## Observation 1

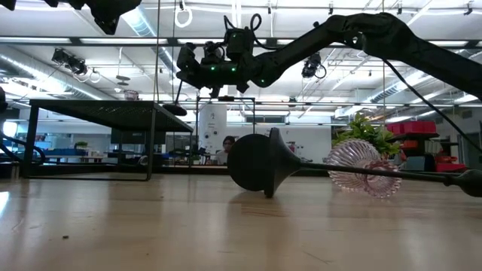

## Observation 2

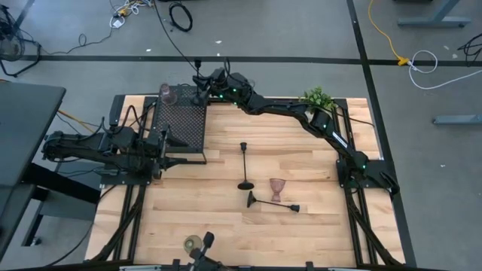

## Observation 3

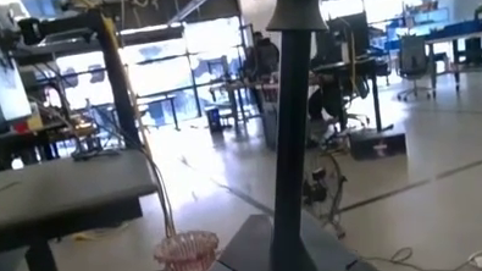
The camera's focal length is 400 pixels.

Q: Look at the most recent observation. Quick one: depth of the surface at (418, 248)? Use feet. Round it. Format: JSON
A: {"value_ft": 7}
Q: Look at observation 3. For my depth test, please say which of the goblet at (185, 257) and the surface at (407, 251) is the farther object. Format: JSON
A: {"value": "surface at (407, 251)"}
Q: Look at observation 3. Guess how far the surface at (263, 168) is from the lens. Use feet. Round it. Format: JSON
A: {"value_ft": 14}
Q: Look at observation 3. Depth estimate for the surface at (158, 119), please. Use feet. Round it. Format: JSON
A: {"value_ft": 19}
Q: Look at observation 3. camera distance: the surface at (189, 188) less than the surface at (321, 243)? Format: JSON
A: {"value": false}
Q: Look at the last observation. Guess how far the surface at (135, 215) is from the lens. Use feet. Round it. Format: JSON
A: {"value_ft": 2}
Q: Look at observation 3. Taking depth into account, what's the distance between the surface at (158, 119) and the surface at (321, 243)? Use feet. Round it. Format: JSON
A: {"value_ft": 19}
